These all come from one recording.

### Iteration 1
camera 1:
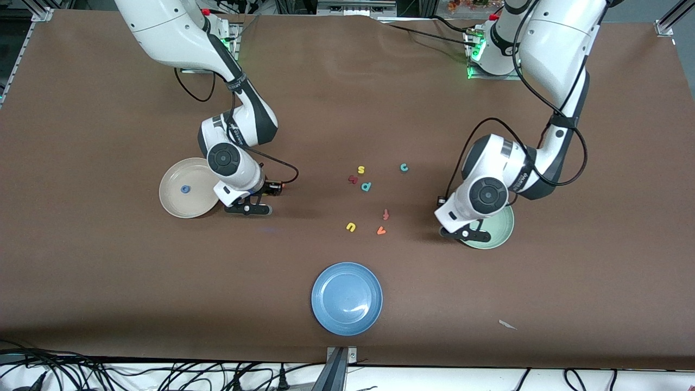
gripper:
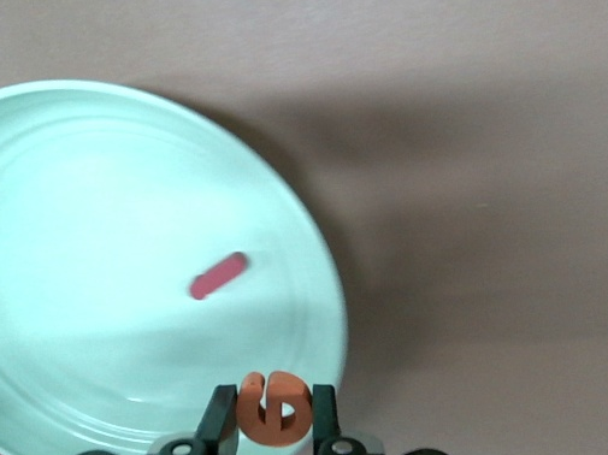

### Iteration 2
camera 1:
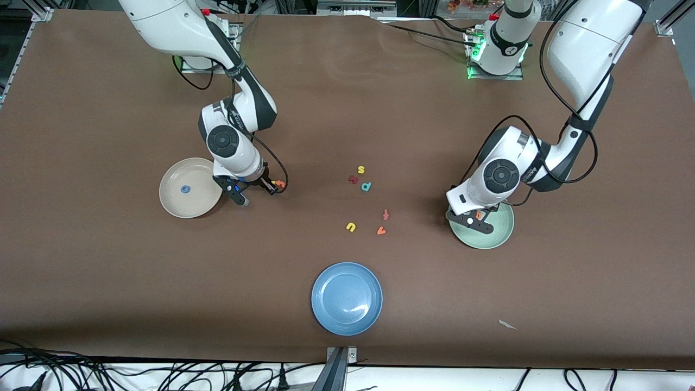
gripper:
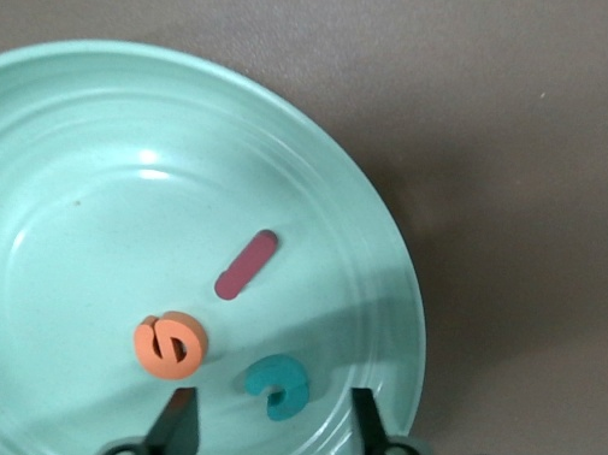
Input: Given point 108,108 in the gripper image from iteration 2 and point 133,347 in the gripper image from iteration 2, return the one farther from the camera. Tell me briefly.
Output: Point 133,347 in the gripper image from iteration 2.
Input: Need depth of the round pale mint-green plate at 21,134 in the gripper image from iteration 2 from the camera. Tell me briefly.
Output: Roughly 15.2 centimeters from the viewpoint.
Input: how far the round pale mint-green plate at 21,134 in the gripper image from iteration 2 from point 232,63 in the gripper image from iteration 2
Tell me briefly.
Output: Somewhere around 7.3 centimeters.
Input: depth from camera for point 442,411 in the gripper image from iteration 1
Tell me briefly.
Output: 22.3 centimeters, roughly.
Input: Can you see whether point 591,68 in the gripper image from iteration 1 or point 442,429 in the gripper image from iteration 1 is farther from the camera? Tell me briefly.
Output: My answer is point 442,429 in the gripper image from iteration 1.
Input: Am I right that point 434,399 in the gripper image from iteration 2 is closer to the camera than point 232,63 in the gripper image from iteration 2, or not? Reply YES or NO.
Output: NO
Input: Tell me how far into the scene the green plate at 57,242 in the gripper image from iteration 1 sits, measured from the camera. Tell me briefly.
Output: 20.3 centimeters, roughly.
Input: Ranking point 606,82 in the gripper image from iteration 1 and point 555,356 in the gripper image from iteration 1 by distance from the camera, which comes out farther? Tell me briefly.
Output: point 555,356 in the gripper image from iteration 1
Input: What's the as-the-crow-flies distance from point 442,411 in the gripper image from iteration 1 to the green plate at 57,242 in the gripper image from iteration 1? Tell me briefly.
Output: Best guess: 19.4 centimeters.
